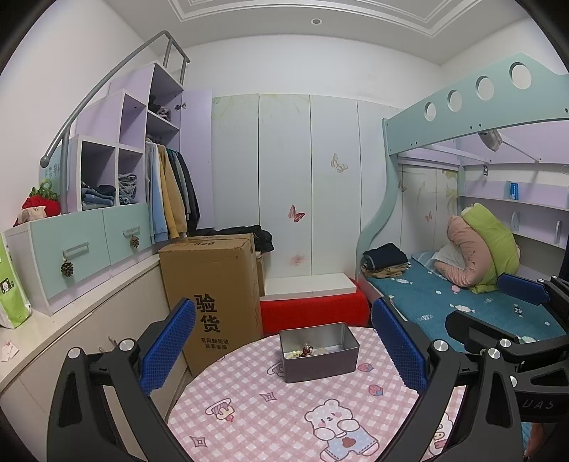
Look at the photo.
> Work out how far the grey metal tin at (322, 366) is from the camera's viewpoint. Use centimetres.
~35.4cm
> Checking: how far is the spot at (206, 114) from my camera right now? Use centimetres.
~141.6cm
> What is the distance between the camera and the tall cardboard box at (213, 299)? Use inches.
~39.1in
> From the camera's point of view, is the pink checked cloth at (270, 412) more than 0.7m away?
no
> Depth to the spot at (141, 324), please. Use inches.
~29.3in
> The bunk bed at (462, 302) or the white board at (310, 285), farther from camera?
the white board
